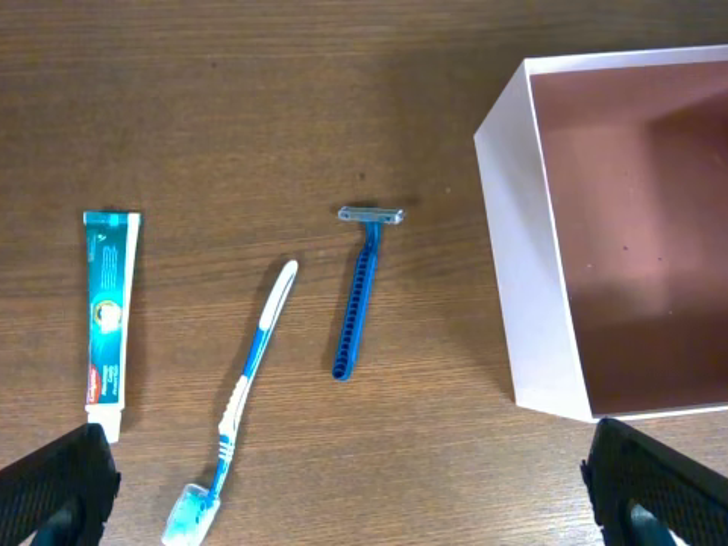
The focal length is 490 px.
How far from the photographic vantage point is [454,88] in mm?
361

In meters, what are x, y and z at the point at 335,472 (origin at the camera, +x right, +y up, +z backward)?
(-0.018, -0.125, -0.307)

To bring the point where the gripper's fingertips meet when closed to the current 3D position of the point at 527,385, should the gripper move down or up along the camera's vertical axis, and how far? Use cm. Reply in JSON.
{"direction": "down", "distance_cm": 3.5}

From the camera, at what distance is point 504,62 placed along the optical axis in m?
0.368

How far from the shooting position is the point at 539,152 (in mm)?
255

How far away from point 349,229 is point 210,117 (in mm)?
127

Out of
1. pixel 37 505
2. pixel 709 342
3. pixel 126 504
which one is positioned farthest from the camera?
pixel 709 342

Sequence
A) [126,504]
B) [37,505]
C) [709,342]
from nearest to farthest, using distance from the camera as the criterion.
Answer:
[37,505]
[126,504]
[709,342]

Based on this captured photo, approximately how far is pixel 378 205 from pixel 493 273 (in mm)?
91

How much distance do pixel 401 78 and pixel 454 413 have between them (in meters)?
0.238

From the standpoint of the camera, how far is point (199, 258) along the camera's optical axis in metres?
0.325

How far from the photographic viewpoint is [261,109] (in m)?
0.348

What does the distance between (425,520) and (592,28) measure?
37.6 centimetres

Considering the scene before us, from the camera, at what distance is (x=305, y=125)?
1.141 feet

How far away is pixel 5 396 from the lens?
0.988 feet

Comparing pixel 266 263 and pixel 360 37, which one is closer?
pixel 266 263

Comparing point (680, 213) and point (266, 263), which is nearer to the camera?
point (266, 263)

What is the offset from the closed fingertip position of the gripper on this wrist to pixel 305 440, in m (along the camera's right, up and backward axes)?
(-0.034, -0.072, -0.214)

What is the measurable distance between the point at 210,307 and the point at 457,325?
0.536 ft

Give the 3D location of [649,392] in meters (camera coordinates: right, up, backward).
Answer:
(0.190, -0.079, -0.328)

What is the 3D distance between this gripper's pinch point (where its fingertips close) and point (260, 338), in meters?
0.224

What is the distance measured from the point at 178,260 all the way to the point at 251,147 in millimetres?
92

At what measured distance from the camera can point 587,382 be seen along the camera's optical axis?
12.86 inches

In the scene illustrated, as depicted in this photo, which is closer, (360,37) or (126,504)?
(126,504)

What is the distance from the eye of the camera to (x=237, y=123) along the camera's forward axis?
0.345 metres

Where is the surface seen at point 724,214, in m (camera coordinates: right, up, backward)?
(0.259, 0.042, -0.356)

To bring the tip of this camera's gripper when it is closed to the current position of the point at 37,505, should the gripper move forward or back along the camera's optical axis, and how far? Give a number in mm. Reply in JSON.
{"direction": "back", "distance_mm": 23}
